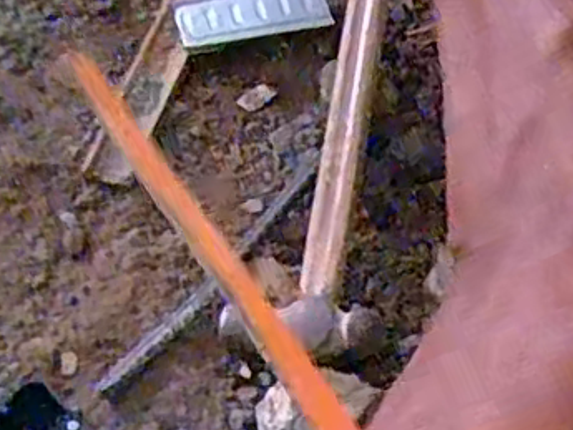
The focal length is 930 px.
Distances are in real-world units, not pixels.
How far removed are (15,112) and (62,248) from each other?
99 mm

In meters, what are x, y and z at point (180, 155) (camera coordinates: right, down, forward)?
(-0.065, -0.036, 0.566)

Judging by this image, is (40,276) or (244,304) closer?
(244,304)

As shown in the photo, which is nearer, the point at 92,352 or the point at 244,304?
the point at 244,304

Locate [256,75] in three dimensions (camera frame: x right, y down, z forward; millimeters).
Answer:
(-19, -88, 586)

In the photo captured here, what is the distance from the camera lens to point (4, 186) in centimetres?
55.4

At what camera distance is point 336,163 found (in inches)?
20.79

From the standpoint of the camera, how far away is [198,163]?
0.564m

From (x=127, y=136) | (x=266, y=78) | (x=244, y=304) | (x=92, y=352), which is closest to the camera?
(x=244, y=304)

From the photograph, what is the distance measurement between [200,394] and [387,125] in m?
0.197

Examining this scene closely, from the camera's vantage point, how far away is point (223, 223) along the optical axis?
1.790 feet

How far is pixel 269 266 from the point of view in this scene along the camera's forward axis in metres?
0.521

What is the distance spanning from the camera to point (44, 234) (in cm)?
54.3

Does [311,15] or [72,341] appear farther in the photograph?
[311,15]

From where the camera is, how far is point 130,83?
22.70 inches

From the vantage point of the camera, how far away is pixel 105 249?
54.1 cm

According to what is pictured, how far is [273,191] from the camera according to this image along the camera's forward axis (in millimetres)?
557

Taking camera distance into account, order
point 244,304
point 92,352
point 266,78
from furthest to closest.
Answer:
point 266,78, point 92,352, point 244,304

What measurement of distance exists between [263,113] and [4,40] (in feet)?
0.580

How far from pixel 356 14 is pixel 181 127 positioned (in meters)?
0.128

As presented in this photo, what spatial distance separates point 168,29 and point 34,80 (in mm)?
91

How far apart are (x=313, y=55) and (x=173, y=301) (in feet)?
0.597

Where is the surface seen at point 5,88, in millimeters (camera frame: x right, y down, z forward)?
(-176, -79, 587)
